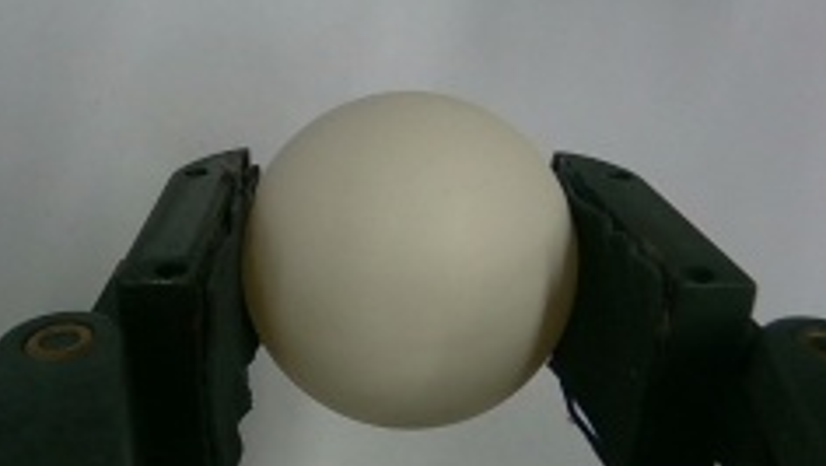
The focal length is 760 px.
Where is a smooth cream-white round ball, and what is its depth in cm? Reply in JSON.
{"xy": [407, 261], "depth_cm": 7.0}
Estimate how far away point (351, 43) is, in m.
0.173
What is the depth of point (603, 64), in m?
0.181
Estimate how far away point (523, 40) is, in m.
0.179
